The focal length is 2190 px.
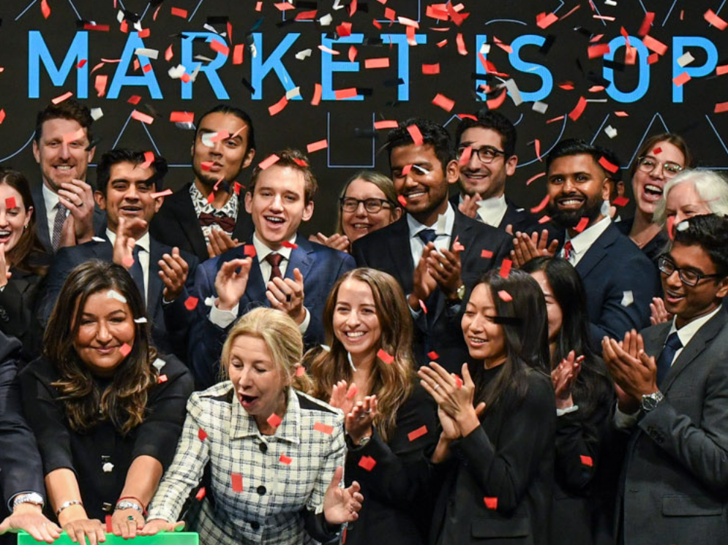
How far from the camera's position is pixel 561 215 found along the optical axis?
7.04 metres

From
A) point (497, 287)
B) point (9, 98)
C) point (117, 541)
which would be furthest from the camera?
point (9, 98)

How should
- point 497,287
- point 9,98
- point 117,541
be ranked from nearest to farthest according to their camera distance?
point 117,541 < point 497,287 < point 9,98

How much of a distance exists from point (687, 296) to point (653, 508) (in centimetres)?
61

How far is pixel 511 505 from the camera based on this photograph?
548 cm

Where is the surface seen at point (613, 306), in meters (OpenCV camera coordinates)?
(0.71, 0.10, 6.46)

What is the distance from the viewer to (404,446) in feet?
18.2

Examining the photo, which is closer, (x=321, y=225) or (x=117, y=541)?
(x=117, y=541)

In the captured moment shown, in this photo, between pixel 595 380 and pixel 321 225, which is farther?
pixel 321 225

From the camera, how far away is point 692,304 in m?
5.91

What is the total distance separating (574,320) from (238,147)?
1.53 m

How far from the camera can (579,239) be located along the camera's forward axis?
265 inches

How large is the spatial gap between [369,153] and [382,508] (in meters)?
1.90

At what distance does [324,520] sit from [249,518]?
213 mm

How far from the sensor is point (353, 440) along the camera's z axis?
550cm

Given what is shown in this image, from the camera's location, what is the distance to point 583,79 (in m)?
7.33

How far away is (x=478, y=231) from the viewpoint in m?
6.67

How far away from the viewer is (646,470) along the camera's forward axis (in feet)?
18.5

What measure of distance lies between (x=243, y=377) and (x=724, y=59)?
9.10ft

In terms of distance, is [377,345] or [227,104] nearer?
[377,345]

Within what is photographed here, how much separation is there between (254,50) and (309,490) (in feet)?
7.56

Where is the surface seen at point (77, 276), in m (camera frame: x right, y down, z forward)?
(-0.70, 0.01, 5.31)

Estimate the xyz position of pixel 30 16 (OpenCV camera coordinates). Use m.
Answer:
(-1.08, -0.84, 7.09)
